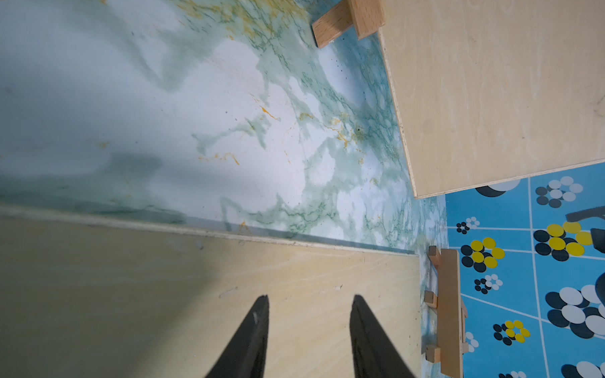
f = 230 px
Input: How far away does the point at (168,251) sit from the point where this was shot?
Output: About 9.6cm.
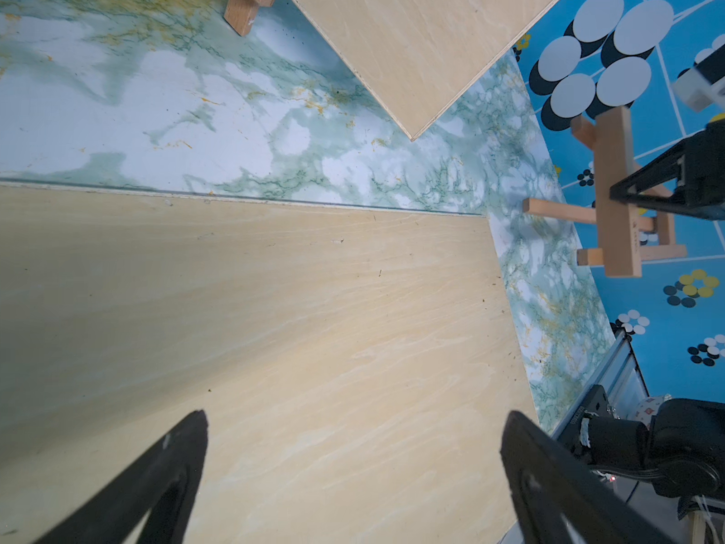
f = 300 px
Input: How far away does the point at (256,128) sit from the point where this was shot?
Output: About 23.8cm.
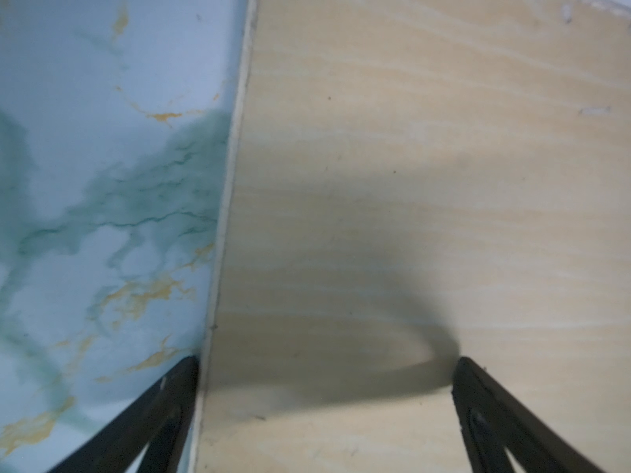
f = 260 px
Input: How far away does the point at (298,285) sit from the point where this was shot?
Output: About 9.0cm.
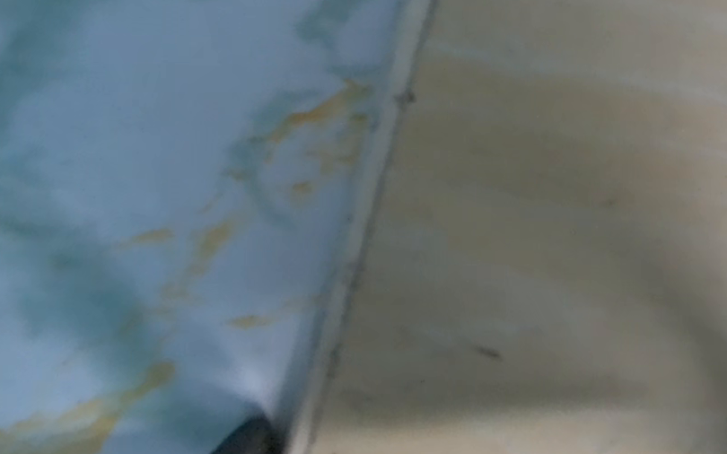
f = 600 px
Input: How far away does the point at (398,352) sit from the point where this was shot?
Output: About 9.0cm.
